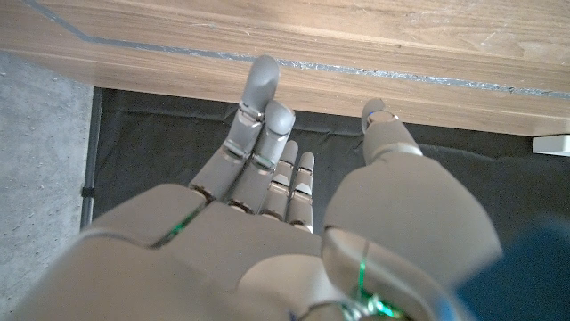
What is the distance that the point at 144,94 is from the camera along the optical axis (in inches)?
21.02

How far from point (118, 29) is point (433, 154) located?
2.416 ft

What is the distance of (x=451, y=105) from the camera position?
415 millimetres

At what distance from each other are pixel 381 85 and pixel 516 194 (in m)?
0.610

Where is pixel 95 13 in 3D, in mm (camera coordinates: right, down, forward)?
(-228, -168, 235)

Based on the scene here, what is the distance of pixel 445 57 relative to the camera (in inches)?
10.00

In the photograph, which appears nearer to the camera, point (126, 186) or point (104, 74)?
point (104, 74)

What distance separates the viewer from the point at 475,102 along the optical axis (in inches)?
15.36

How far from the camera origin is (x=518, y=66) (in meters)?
0.259

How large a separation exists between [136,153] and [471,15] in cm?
70.1

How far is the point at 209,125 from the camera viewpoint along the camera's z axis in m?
0.548

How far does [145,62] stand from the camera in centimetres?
35.0

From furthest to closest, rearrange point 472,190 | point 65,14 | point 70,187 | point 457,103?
point 472,190 → point 70,187 → point 457,103 → point 65,14

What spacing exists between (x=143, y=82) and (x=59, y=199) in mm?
350

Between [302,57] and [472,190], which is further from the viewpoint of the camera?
[472,190]

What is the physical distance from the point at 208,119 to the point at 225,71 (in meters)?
0.222

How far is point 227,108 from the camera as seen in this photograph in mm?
545

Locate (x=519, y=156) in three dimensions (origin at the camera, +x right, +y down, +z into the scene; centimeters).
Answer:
(70.0, -3.1, 60.2)

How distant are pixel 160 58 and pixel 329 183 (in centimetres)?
45.3

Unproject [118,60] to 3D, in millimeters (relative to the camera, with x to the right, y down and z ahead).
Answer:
(-300, -175, 350)

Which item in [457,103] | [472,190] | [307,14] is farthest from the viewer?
[472,190]

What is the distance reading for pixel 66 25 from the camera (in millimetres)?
264

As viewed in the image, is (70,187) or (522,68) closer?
(522,68)
